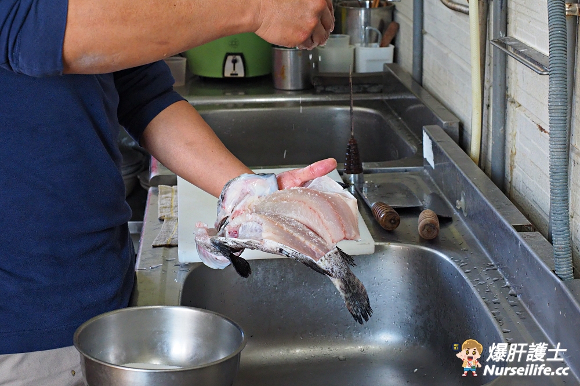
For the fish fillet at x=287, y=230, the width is sixteen centimetres.
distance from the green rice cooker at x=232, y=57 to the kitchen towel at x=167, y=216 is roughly one hundred fifteen centimetres
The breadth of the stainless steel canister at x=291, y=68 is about twelve centimetres.
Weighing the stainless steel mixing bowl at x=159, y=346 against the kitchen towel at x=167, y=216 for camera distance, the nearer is the stainless steel mixing bowl.
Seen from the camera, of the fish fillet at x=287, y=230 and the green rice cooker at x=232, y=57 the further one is the green rice cooker.
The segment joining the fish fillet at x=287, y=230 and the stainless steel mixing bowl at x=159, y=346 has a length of thirty centimetres.
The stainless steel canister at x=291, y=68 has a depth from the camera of two hundred seventy-four centimetres.
